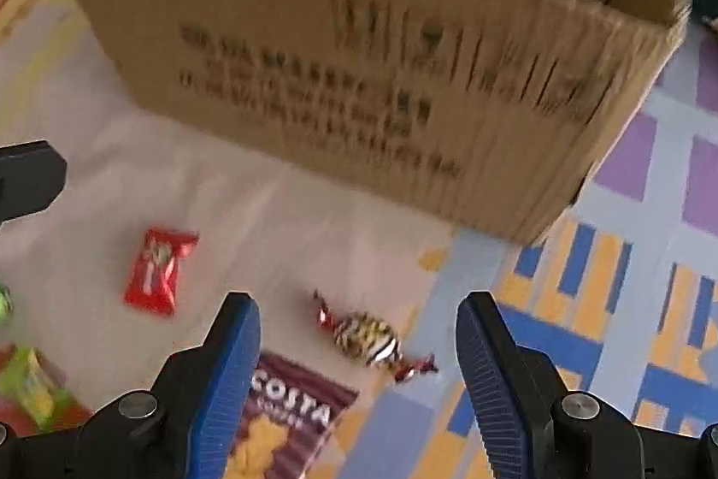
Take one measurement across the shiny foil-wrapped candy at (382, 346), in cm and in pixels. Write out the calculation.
Actual size ≈ 5.4 cm
Opposite edges: (318, 314), (432, 371)
Size in pixels = sqrt((432 - 318)^2 + (371 - 314)^2) = 127 px
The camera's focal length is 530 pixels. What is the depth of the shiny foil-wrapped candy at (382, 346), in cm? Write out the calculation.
Depth = focal length * actual size / size in pixels = 530 * 5.4 / 127 = 22.5 cm
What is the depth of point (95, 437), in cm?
6.4
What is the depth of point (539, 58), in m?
0.13
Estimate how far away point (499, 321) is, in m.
0.10
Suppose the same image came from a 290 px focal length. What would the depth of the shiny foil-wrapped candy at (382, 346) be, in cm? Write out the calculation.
Depth = focal length * actual size / size in pixels = 290 * 5.4 / 127 = 12.3 cm
